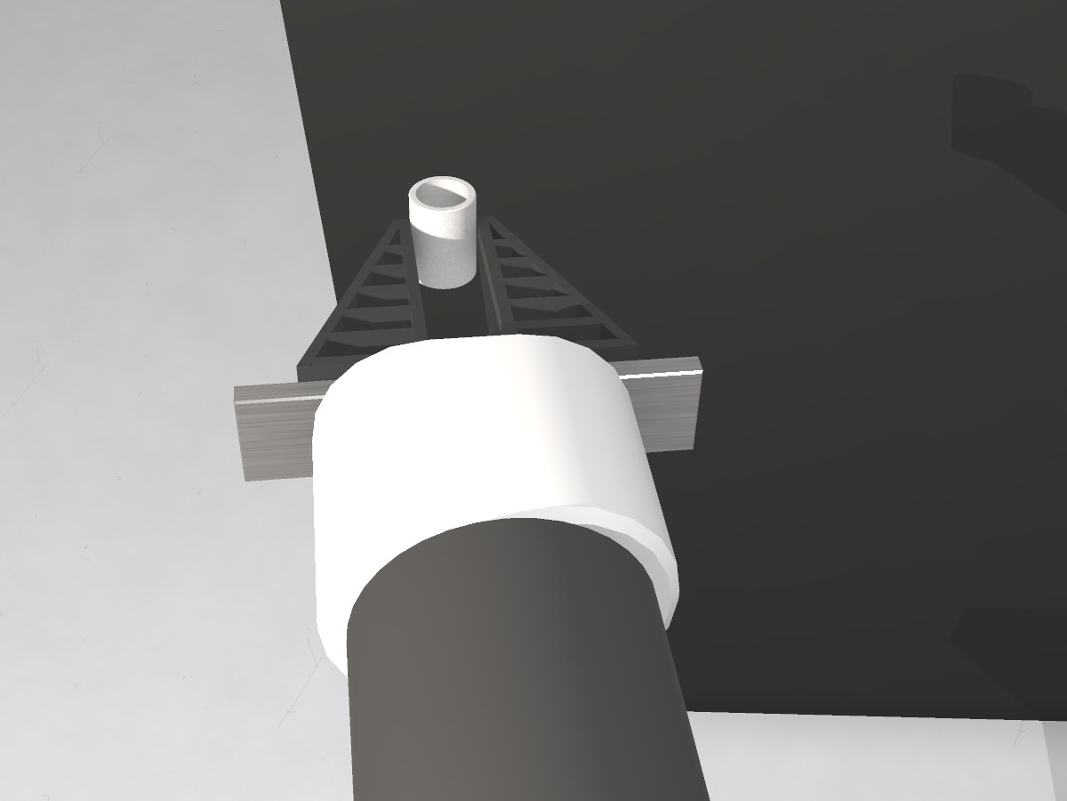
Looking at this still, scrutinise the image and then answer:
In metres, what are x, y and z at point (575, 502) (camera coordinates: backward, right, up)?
(-0.272, 0.008, -0.019)

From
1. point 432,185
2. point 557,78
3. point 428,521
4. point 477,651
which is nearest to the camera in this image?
point 477,651

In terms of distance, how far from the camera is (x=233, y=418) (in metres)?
1.326

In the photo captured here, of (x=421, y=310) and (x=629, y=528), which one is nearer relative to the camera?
(x=629, y=528)

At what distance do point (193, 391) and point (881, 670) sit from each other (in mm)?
654

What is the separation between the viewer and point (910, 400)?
0.806 meters

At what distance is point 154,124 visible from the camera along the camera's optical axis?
1537 millimetres

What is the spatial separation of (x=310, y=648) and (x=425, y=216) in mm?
873

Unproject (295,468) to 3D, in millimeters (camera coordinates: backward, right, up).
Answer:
(-328, -53, -15)

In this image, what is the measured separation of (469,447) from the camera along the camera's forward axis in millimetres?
282

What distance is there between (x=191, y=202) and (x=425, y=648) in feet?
4.240

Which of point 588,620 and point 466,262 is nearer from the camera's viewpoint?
point 588,620

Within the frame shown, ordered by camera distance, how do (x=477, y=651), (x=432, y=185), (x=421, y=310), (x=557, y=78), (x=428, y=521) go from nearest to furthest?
(x=477, y=651), (x=428, y=521), (x=421, y=310), (x=432, y=185), (x=557, y=78)

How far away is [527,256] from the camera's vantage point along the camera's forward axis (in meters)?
0.364

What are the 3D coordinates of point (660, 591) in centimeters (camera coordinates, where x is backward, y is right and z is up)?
(-28.6, 2.5, -3.7)

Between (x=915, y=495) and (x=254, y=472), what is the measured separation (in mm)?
631

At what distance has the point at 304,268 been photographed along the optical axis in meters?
1.425

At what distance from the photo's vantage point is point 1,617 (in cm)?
121.6

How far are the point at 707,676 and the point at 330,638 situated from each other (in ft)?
2.820

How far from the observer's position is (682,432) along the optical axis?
33.7 cm

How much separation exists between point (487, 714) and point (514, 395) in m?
0.080

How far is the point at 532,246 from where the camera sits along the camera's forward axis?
2.328 ft
